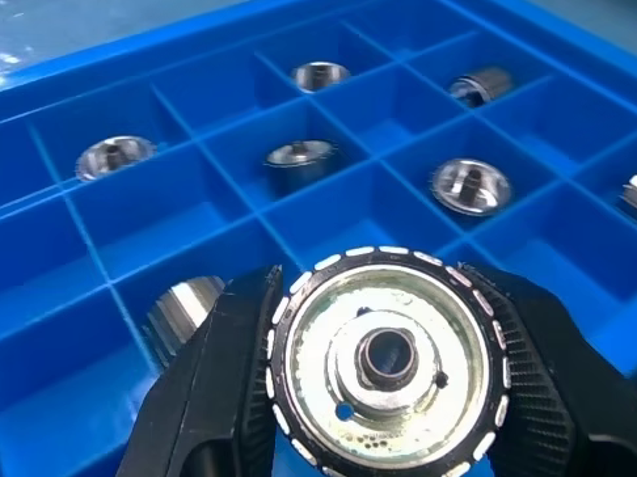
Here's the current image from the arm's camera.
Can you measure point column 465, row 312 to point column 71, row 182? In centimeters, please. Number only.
21.5
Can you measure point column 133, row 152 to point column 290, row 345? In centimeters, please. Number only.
17.5
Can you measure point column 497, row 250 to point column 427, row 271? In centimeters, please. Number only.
13.7
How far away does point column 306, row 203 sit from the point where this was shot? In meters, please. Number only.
0.205
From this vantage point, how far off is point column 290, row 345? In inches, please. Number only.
3.2
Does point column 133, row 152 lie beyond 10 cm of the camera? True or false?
true
